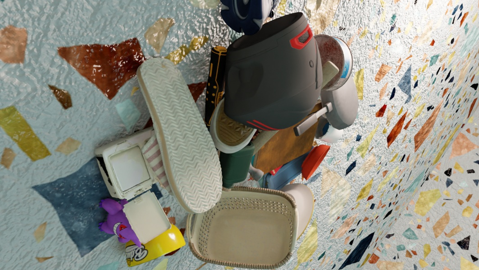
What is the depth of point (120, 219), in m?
0.730
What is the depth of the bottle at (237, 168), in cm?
90.1
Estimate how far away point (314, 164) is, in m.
1.178
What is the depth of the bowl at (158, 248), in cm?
83.8
